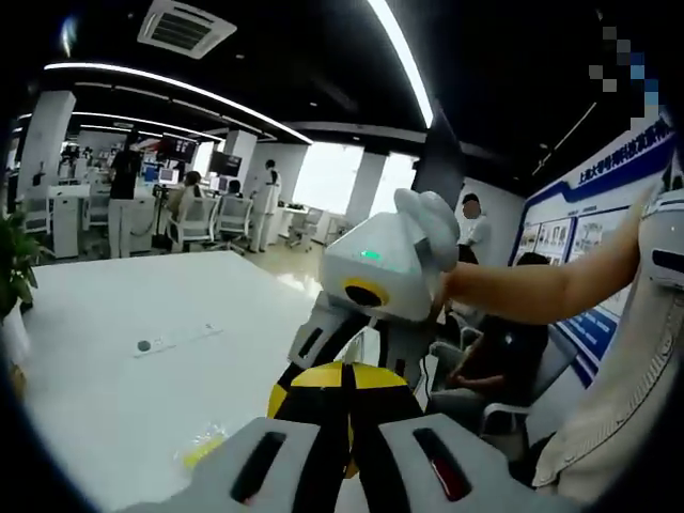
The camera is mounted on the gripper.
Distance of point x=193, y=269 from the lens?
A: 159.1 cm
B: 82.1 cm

B

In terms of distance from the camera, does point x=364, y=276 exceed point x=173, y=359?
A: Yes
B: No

B

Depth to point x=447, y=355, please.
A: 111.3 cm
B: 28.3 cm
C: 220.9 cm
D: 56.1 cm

A

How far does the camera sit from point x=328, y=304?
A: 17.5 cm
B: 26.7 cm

A

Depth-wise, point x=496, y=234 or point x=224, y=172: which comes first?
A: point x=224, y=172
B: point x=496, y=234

A

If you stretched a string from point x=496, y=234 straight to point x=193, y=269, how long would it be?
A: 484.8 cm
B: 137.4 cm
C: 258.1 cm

A

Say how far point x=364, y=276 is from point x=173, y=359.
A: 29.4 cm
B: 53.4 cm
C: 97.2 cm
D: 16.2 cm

B

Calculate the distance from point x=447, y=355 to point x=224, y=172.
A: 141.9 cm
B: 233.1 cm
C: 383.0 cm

C

